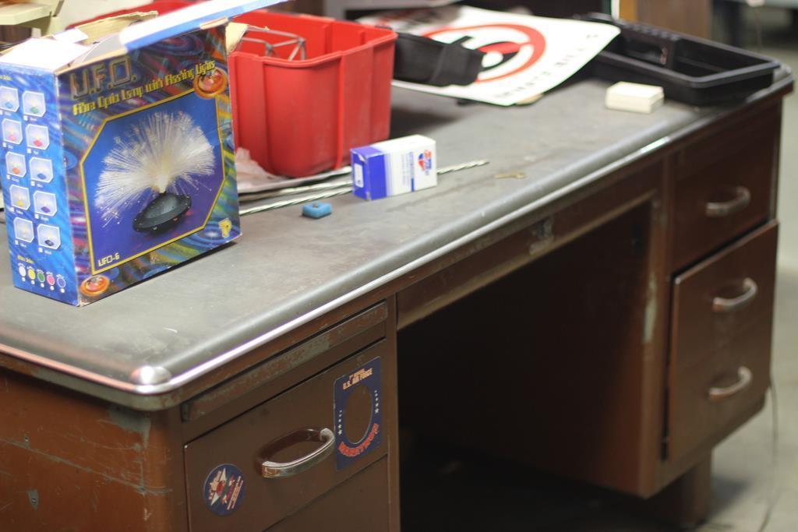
I wonder which is bigger, the black plastic tray at (679,64) or the blue and white box at (394,167). Answer: black plastic tray
How wide should I open the fingers to get around the red plastic bin at (311,93)? Give it in meters. A rough figure will do. Answer: 0.3
Compute the norm of the vector from the metal rod at (334,188) to the blue and white box at (394,167). Give it in meters. A rough figure will do. Answer: 0.1
